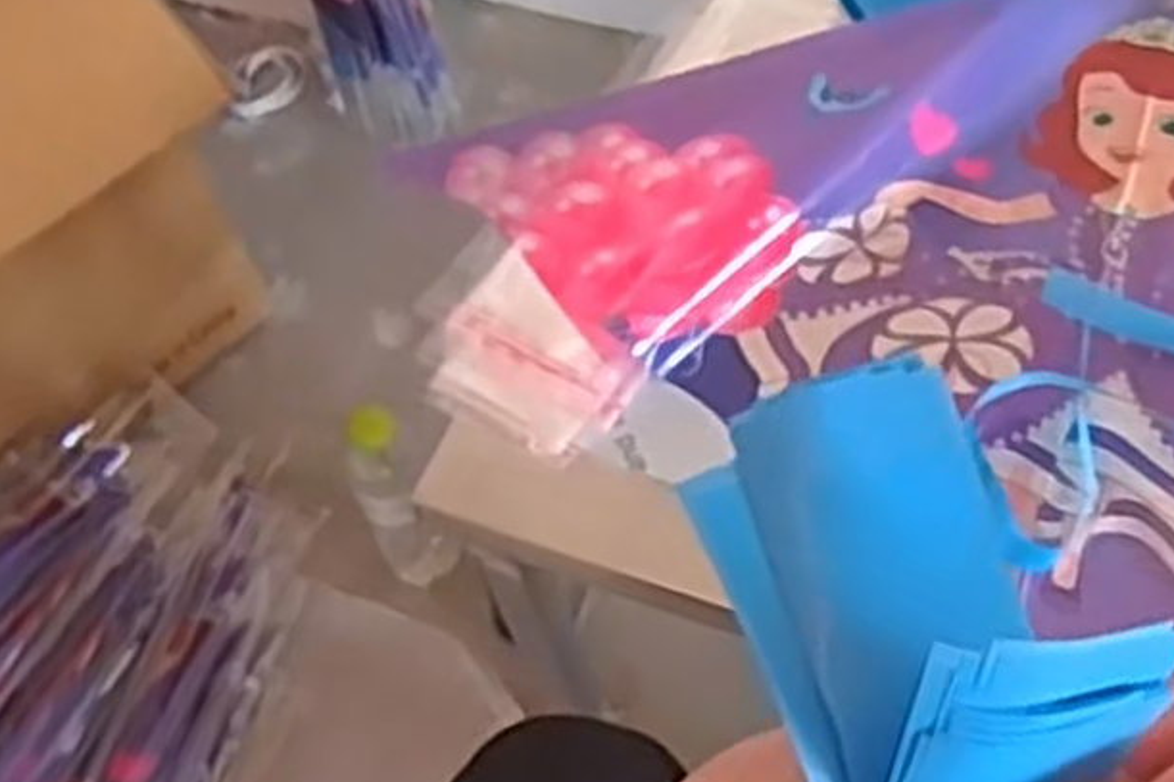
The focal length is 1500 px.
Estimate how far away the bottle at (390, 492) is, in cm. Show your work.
Endpoints: (352, 411), (435, 582)
Actual size ≈ 15.0 cm
Size in pixels = √((435 - 352)² + (582 - 411)²) = 190 px
Depth = focal length · actual size / size in pixels = 1500 · 15.0 / 190 = 118.4 cm
